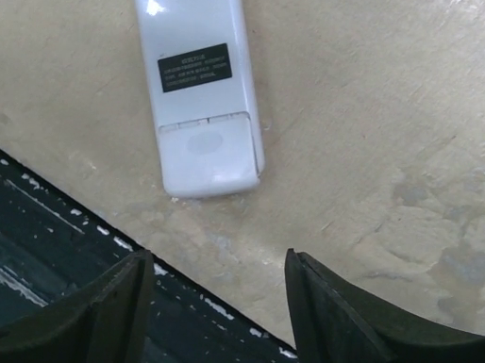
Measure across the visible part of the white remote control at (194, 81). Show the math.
Physical span ~ 5.3 cm
Endpoints: (149, 89), (251, 73)
Apparent span = sqrt((251 - 149)**2 + (89 - 73)**2) = 103 px
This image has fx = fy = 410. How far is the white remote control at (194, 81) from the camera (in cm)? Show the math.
Depth = focal length * physical span / apparent span = 410 * 5.3 / 103 = 21.1 cm
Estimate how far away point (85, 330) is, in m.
0.077
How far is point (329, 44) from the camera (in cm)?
20.4
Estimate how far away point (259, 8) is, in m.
0.210
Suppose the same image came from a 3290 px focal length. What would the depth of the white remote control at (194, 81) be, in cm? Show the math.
Depth = focal length * physical span / apparent span = 3290 * 5.3 / 103 = 169.3 cm
